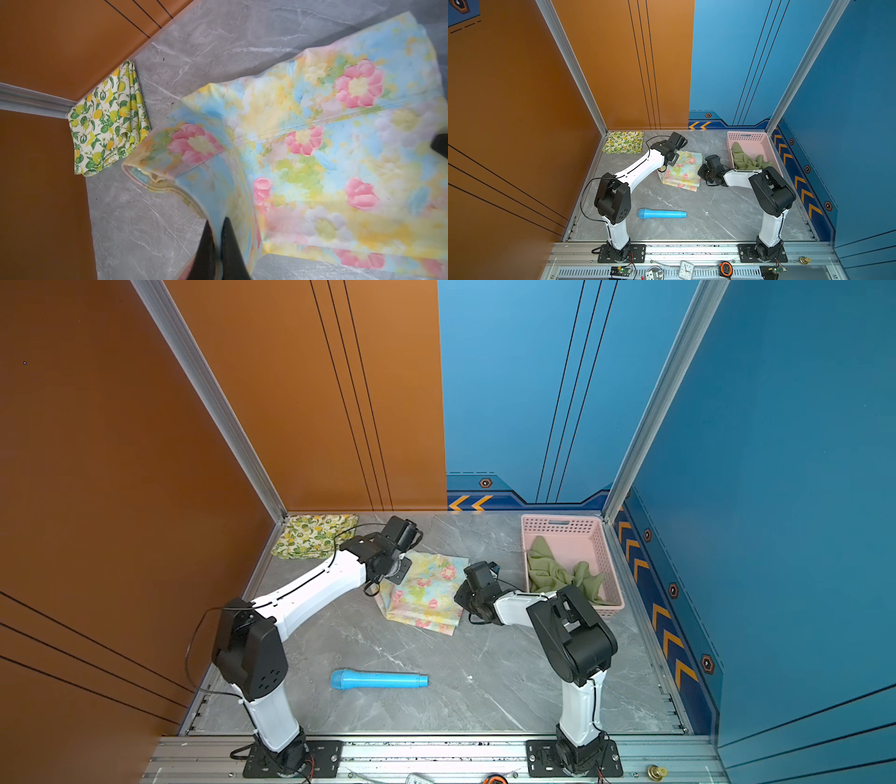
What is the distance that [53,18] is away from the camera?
28.9 centimetres

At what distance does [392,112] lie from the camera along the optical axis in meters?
0.17

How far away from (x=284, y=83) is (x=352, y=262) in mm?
209

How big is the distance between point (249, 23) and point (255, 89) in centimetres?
12.2

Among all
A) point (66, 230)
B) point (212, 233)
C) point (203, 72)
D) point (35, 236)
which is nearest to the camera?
point (212, 233)

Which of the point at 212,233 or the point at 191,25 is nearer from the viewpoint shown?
the point at 212,233

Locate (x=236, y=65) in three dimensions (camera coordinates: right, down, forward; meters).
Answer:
(0.031, -0.113, 0.263)

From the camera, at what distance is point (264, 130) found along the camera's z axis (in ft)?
0.72

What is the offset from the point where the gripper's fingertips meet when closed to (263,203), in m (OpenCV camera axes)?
(0.063, 0.034, 0.121)

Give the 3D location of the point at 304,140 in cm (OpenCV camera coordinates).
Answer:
(11.0, 0.4, 20.0)

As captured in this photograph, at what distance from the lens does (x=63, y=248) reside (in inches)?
14.02

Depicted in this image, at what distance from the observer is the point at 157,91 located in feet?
1.08

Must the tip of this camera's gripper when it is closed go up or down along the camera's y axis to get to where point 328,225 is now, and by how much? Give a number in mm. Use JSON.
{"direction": "down", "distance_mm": 45}

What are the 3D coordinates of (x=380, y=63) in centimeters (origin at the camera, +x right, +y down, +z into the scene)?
(17.7, -7.6, 17.1)

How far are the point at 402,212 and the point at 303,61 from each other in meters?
0.18

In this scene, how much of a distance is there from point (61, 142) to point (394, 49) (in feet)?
2.30

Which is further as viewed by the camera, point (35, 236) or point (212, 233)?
point (35, 236)

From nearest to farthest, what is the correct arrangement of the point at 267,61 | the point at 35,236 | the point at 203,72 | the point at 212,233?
1. the point at 212,233
2. the point at 267,61
3. the point at 203,72
4. the point at 35,236

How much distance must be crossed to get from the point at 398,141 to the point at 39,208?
646mm

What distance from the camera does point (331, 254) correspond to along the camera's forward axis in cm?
18.0

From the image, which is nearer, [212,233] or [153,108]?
[212,233]

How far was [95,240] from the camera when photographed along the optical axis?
1.222 ft

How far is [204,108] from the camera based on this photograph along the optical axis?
237 millimetres

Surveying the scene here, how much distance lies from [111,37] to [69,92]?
230 millimetres

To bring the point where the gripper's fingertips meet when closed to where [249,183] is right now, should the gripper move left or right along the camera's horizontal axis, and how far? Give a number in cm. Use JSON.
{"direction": "right", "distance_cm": 4.4}

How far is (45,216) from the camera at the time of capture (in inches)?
14.11

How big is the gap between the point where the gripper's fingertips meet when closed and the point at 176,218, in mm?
223
